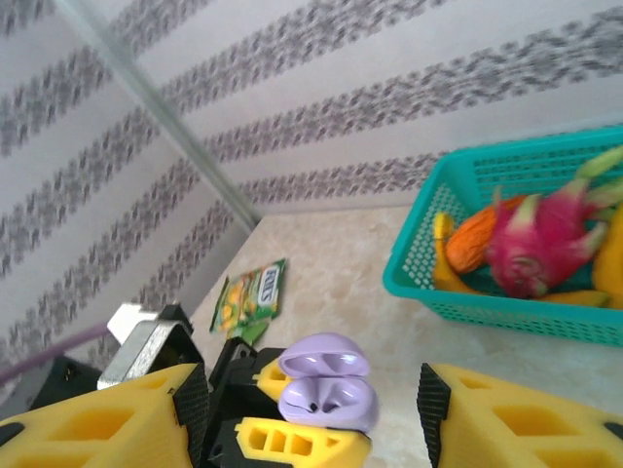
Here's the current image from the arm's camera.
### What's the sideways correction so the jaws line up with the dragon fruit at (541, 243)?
right: 243 millimeters

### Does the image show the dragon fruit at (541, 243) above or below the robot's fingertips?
above

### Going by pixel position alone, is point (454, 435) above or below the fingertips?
below

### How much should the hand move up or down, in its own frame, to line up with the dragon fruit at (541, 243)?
down: 106 millimeters

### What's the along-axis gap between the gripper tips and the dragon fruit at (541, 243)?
288 millimeters

